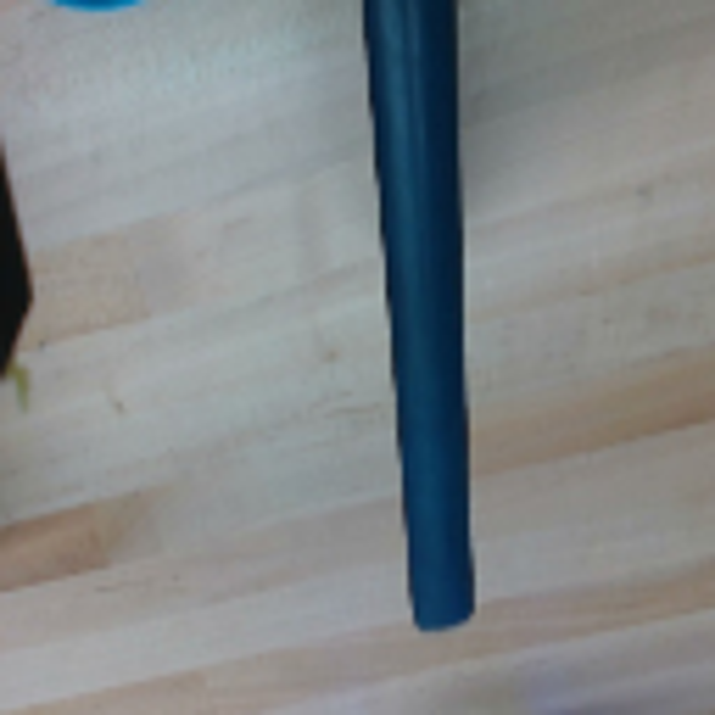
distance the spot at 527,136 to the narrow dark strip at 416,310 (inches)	6.4
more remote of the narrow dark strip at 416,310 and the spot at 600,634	spot at 600,634
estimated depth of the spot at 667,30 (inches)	11.3
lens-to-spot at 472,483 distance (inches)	14.7
